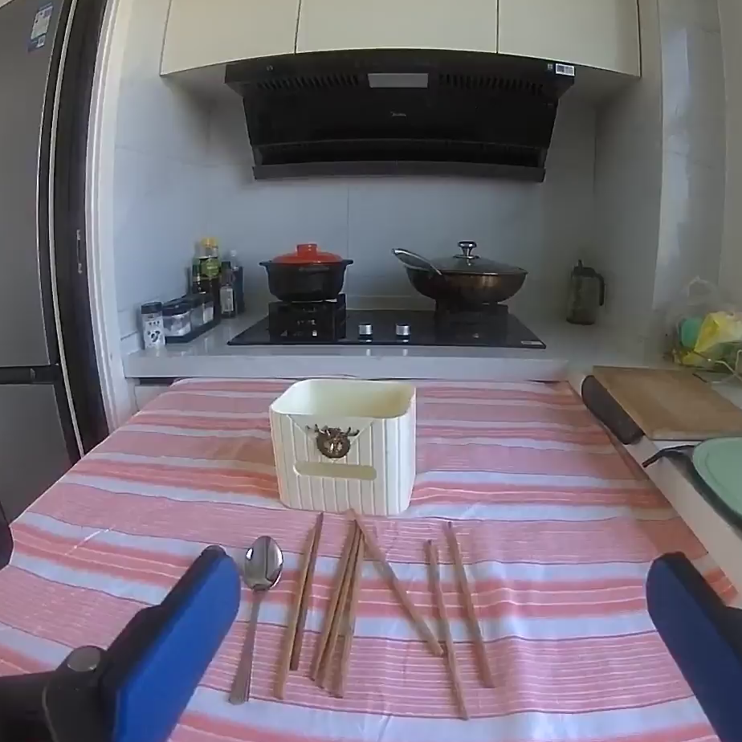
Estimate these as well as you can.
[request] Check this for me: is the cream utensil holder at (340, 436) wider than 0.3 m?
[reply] Nope.
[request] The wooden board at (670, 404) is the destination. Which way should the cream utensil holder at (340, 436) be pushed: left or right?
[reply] right
